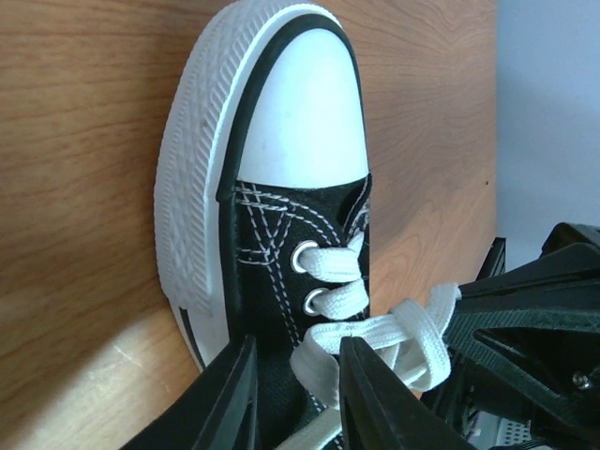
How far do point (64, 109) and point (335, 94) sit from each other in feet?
0.229

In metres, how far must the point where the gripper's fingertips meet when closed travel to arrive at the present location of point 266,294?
0.019

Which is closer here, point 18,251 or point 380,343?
point 18,251

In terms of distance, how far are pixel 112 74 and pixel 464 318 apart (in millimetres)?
146

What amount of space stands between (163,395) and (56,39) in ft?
0.324

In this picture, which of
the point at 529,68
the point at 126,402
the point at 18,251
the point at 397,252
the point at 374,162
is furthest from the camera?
the point at 529,68

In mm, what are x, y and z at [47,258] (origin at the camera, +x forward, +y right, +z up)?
(84, -57, -7)

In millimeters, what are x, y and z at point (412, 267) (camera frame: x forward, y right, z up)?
(282, 90, -31)

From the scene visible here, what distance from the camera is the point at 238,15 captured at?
0.298 ft

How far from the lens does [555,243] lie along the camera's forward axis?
187 millimetres

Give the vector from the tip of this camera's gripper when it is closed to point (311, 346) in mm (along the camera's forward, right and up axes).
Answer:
(2, 3, 3)

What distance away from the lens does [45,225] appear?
8.3 cm

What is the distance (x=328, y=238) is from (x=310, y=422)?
0.053 meters

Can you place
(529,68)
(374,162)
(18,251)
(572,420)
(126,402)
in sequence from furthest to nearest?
1. (529,68)
2. (374,162)
3. (572,420)
4. (126,402)
5. (18,251)

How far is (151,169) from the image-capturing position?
103mm

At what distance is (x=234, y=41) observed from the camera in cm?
8.8

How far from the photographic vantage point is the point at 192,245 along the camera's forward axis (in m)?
0.092

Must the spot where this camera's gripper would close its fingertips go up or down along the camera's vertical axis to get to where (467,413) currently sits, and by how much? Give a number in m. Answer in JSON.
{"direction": "down", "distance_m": 0.182}

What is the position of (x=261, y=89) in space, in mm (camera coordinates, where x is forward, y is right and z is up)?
(88, -8, 33)

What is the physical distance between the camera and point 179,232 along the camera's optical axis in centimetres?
9.3

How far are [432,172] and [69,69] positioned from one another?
27.8 cm

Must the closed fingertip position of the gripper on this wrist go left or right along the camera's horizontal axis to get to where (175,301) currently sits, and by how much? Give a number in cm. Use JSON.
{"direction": "left", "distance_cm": 3.4}

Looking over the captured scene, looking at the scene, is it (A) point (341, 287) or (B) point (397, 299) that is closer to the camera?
(A) point (341, 287)

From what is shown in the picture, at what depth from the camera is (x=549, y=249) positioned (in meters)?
0.190

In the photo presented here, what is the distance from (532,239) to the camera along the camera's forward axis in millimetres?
626

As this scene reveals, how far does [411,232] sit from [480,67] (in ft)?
0.923
